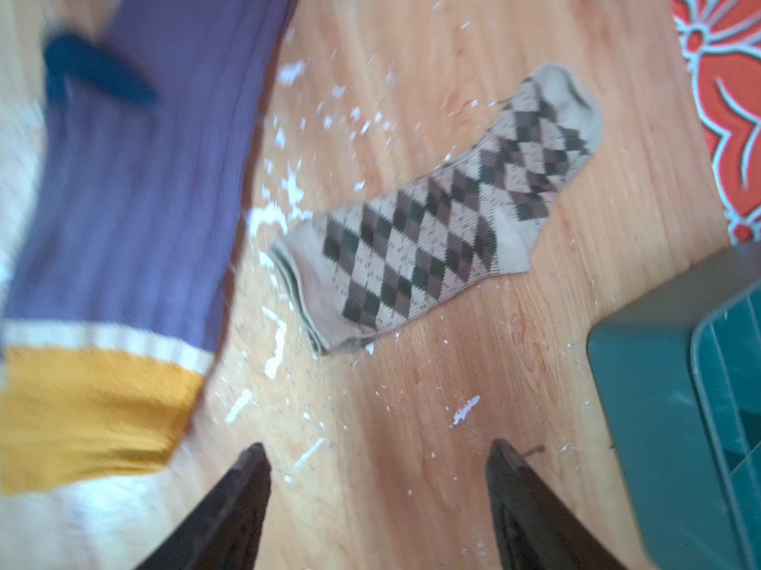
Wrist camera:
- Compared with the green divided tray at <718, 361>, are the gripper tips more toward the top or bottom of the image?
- Bottom.
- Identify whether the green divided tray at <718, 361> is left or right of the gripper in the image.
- Right.
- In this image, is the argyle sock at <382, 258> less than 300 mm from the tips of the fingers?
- Yes.
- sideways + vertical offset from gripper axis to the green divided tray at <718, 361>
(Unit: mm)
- Right by 260 mm, then down by 76 mm.
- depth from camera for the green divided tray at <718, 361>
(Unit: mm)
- 244 mm.
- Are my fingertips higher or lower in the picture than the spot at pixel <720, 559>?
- Higher.
